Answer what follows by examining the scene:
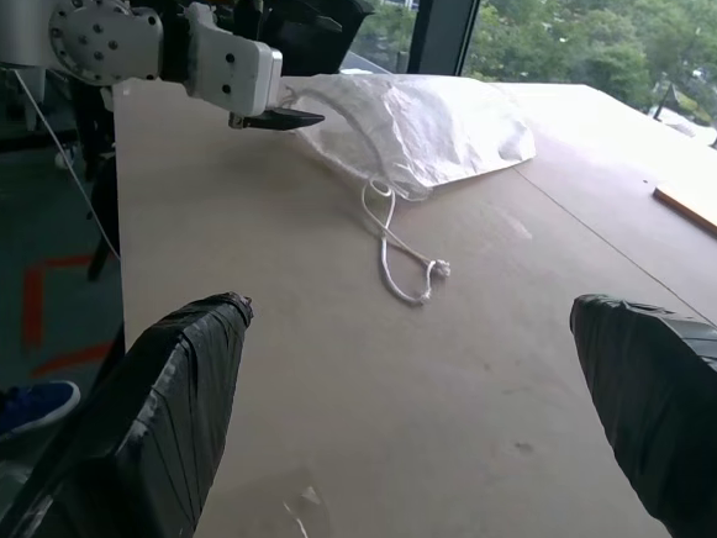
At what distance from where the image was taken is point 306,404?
0.784 ft

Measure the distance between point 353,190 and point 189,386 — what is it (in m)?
0.355

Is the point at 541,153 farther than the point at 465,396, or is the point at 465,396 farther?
the point at 541,153

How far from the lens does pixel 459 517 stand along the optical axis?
208 mm

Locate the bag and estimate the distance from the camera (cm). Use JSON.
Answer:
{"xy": [425, 121], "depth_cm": 49.3}

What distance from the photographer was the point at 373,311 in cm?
30.4

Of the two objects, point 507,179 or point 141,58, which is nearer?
point 141,58

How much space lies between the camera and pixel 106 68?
320 millimetres

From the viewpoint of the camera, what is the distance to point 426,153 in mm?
462

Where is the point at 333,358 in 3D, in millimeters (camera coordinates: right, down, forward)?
(-13, 49, 267)

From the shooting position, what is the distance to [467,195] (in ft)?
1.476

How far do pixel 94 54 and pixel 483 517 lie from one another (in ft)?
1.165

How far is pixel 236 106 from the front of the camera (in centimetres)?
34.3

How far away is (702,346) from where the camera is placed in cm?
7.0

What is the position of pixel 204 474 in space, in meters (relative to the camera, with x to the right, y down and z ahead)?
(-0.024, 0.033, 0.077)

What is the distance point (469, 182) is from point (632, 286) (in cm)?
17.2

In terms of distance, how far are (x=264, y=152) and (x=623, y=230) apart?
344mm

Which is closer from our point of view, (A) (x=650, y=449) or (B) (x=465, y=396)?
(A) (x=650, y=449)
